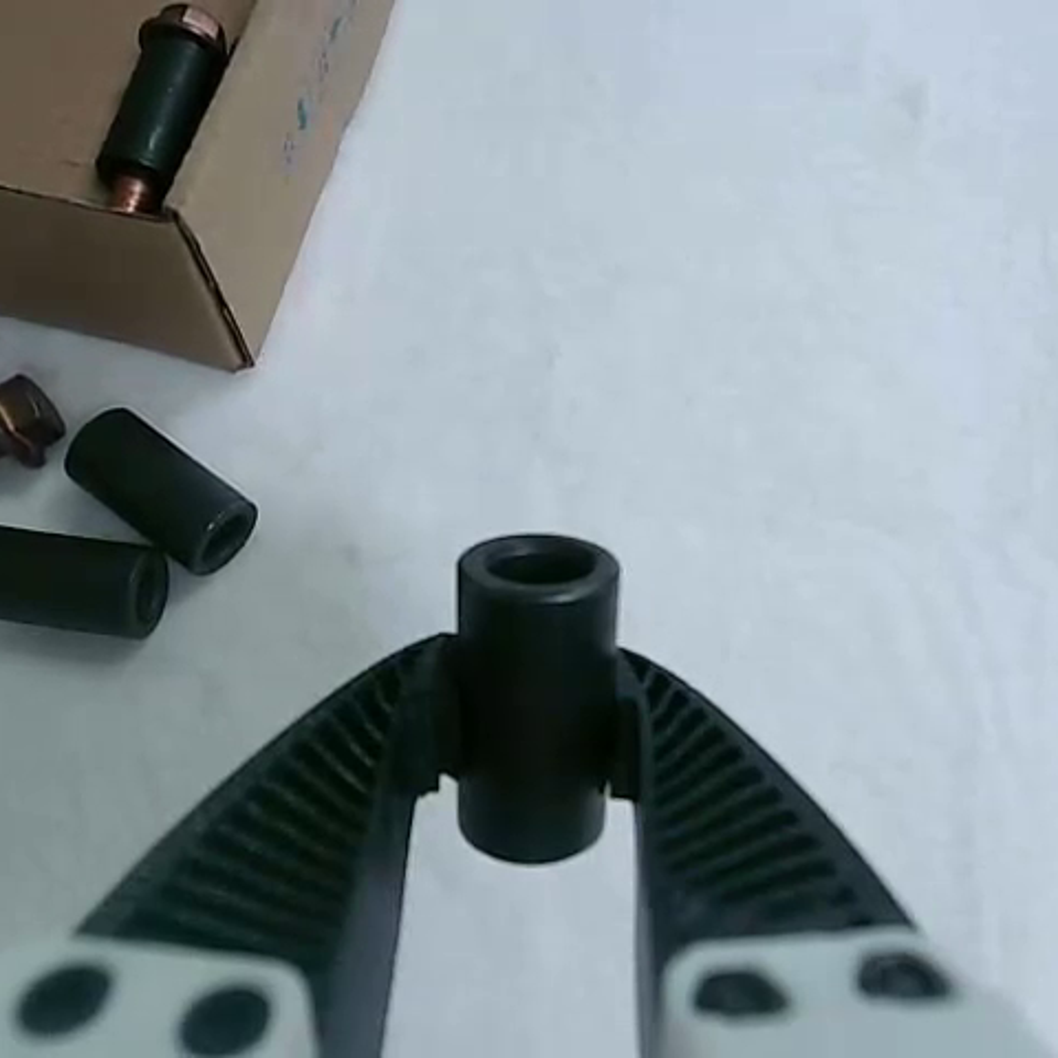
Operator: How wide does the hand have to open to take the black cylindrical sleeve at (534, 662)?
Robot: From the image, the width of the black cylindrical sleeve at (534, 662) is estimated at 0.7 inches.
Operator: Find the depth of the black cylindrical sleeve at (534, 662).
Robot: The distance between the lens and the black cylindrical sleeve at (534, 662) is 4.7 inches.
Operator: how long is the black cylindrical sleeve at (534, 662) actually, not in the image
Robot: The estimate for the length of the black cylindrical sleeve at (534, 662) is 1.6 inches.
